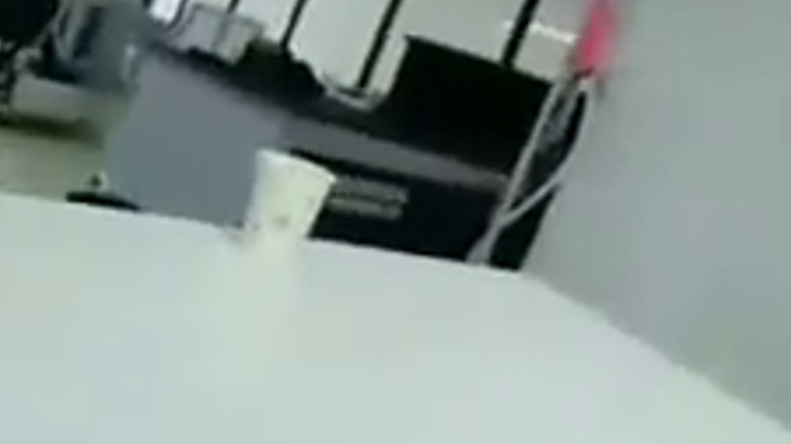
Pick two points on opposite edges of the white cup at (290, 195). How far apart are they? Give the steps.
Physical span ~ 7.9 cm
Endpoints: (281, 247), (297, 158)
Span in the image = sqrt((297 - 281)**2 + (247 - 158)**2) = 90 px
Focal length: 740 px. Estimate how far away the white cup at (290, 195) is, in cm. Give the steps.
Distance = focal length * physical span / span in the image = 740 * 7.9 / 90 = 65.0 cm
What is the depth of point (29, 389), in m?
0.299
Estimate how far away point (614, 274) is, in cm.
266.8
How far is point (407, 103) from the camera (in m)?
3.901
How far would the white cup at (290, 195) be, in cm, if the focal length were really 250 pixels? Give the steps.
Distance = focal length * physical span / span in the image = 250 * 7.9 / 90 = 21.9 cm
